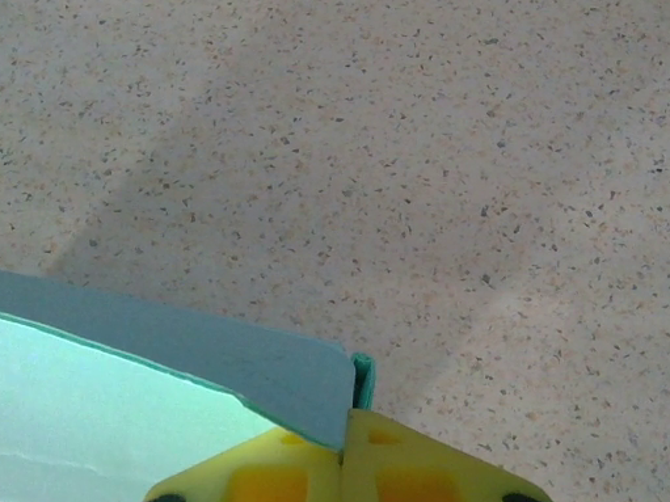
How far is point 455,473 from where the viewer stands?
69 mm

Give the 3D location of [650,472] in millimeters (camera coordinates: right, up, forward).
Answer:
(122, -86, 197)

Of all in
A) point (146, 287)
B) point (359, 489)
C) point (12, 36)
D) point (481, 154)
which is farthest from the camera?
point (12, 36)

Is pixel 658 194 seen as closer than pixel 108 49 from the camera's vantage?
Yes

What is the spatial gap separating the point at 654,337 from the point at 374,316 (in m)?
0.118

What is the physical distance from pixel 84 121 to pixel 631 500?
287 millimetres

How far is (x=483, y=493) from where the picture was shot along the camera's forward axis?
6.4 centimetres

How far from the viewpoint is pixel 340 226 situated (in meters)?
0.230

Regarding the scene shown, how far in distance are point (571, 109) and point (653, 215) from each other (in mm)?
64

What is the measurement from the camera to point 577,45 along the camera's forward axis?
10.40 inches

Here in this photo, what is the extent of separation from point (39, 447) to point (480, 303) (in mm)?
166

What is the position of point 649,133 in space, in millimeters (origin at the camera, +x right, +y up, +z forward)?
(153, 57, 247)

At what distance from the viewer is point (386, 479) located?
0.232ft

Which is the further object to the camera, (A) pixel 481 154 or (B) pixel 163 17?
(B) pixel 163 17

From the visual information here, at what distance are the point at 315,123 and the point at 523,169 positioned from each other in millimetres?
101

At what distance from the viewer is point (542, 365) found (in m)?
0.210

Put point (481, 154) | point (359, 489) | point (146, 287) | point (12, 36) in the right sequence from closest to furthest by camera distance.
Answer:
point (359, 489) → point (146, 287) → point (481, 154) → point (12, 36)

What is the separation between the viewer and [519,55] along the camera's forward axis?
0.262 m

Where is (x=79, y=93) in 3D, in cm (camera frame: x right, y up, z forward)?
(-12.7, 7.8, 25.2)

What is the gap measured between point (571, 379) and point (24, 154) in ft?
0.868

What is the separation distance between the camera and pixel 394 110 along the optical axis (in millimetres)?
250

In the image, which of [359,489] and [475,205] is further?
[475,205]

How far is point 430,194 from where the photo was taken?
9.26 inches
